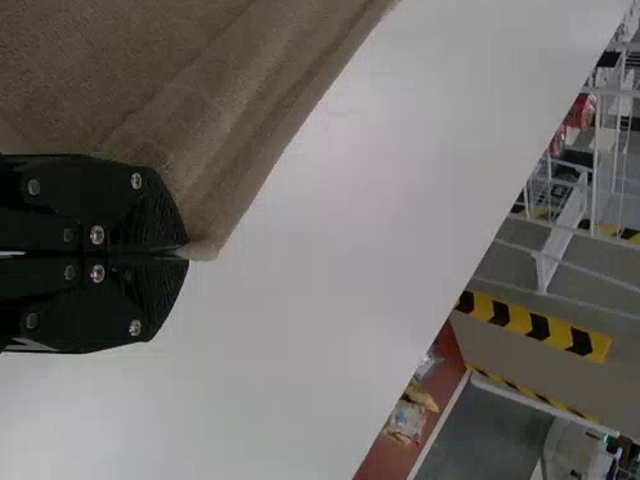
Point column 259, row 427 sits 425 millimetres from the camera.
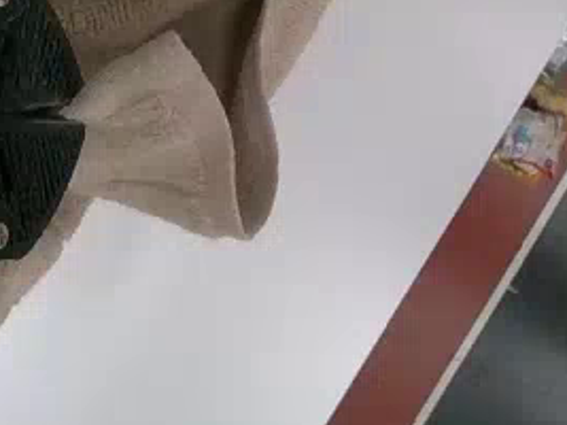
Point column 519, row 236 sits 2945 millimetres from the camera.
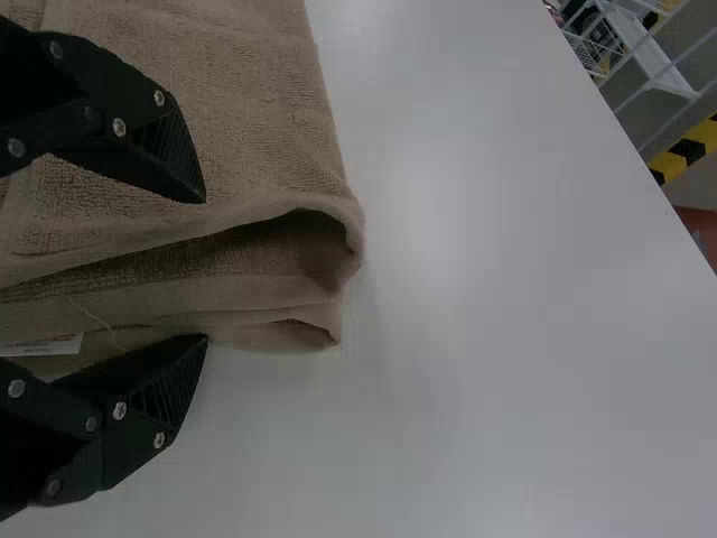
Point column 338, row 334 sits 225 millimetres from the camera.
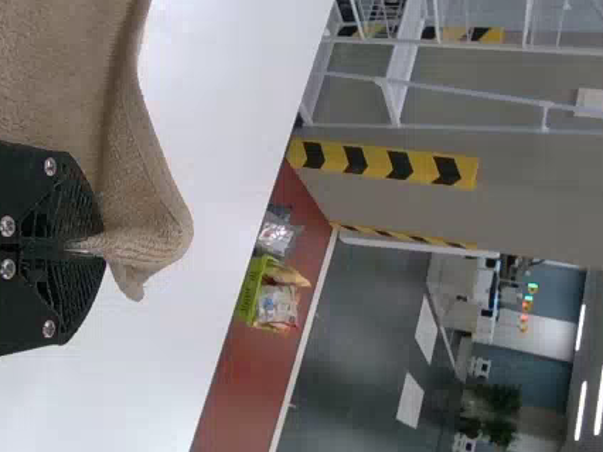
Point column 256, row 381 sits 2542 millimetres from the camera.
